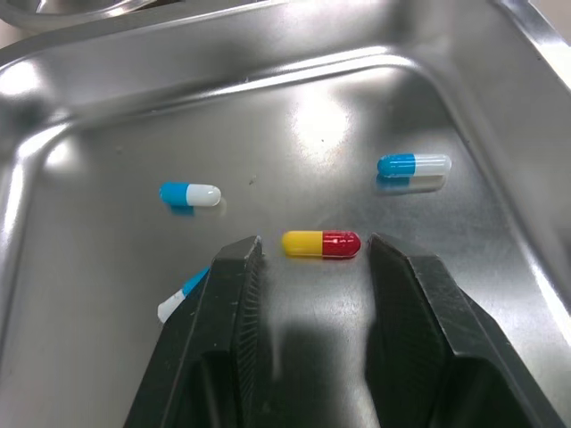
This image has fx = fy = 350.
Operator: The spot at (19, 407) or the spot at (339, 38): which one is farther away from the camera?
Robot: The spot at (339, 38)
Operator: how far away is the spot at (208, 42) from the camera in this shot
Robot: 5.4 inches
Operator: How far away from the viewer does the spot at (103, 284) sit?
Robot: 4.2 inches
Operator: What's farther from the viewpoint: the spot at (158, 278) or the spot at (118, 103)?
Robot: The spot at (118, 103)
Operator: How far is the spot at (351, 249) to the spot at (103, 284)?
Robot: 3.0 inches
Operator: If I'm looking through this camera, how far away is the spot at (351, 249)?
Robot: 4.1 inches
Operator: The spot at (19, 407) to the spot at (158, 278), how far?
Robot: 1.9 inches
